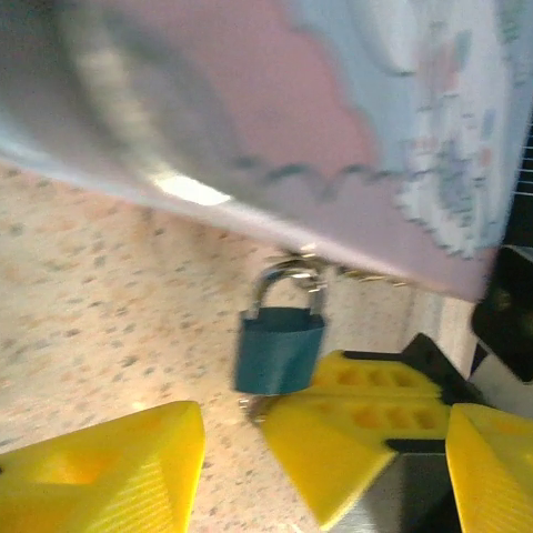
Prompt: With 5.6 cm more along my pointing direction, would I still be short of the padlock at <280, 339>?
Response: no

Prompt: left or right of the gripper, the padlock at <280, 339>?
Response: left

